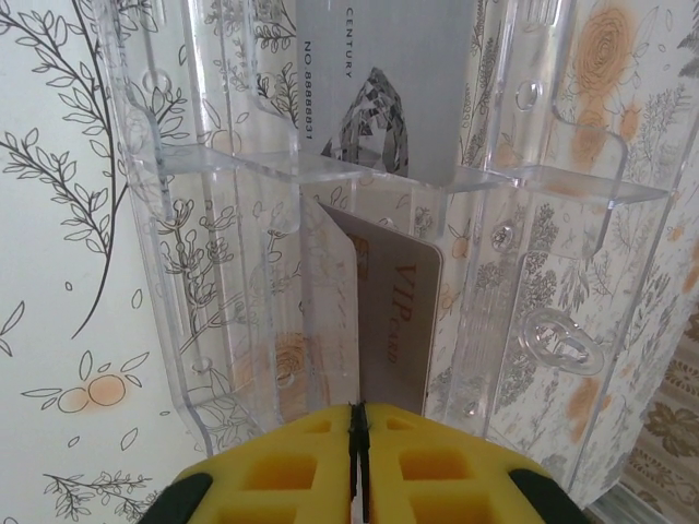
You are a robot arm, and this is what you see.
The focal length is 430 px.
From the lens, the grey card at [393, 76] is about four inches away.
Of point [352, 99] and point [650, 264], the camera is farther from point [650, 264].
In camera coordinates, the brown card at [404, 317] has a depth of four inches.
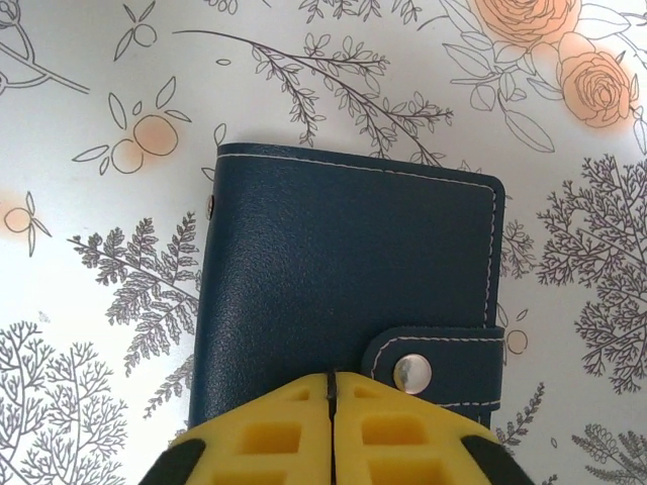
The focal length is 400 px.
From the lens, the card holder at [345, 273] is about four inches away.
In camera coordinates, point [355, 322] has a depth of four inches.
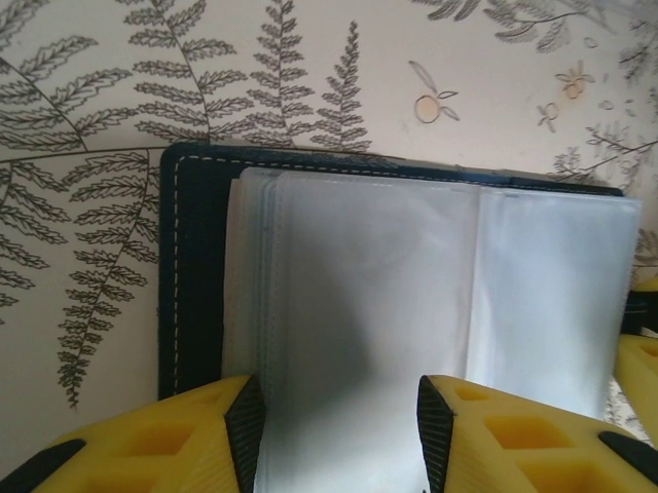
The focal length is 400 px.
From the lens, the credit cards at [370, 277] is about four inches away.
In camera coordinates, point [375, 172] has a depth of four inches.
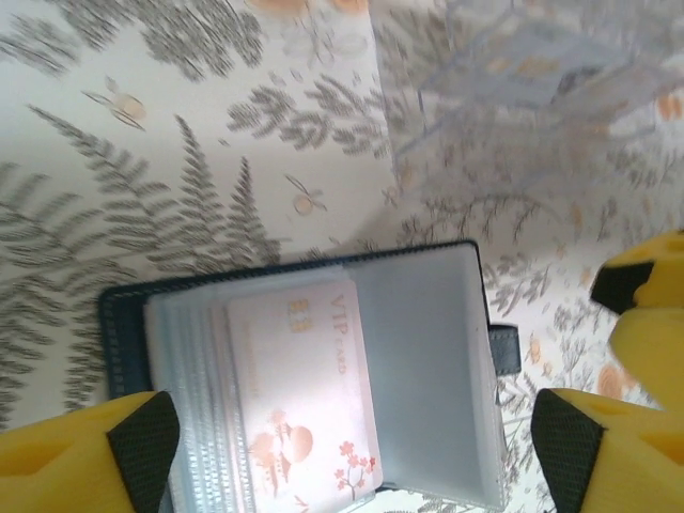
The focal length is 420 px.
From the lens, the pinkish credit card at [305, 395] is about six inches away.
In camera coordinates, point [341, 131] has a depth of eight inches.
